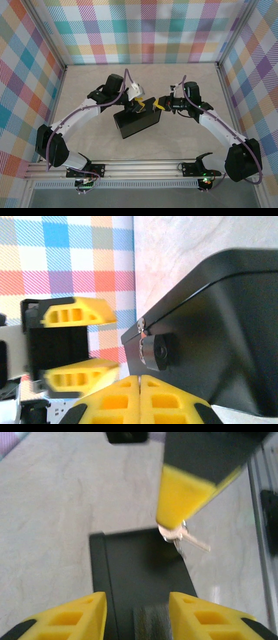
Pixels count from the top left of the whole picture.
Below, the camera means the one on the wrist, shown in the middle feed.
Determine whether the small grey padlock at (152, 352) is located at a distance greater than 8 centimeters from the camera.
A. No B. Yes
B

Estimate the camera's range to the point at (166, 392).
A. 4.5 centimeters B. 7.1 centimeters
B

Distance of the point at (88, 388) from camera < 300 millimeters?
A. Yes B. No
A

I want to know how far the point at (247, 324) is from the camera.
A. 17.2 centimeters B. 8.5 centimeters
B

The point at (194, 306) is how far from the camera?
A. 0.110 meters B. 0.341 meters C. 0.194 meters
A

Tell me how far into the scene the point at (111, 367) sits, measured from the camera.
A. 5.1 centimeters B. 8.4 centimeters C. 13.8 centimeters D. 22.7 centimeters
C

